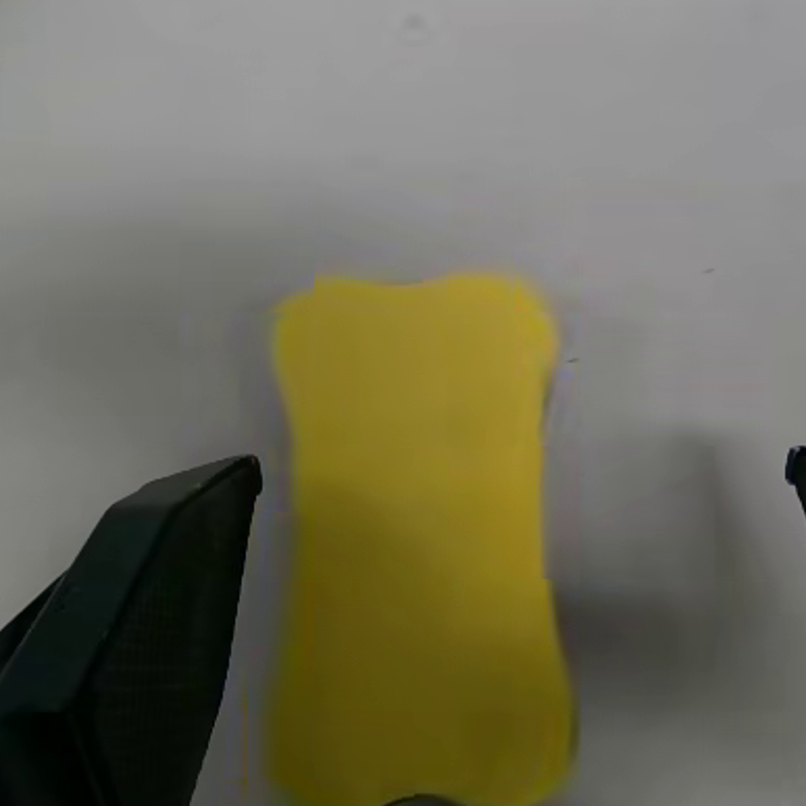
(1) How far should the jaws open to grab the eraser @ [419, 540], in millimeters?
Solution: 30 mm
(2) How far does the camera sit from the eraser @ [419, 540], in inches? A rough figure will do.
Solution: 4 in
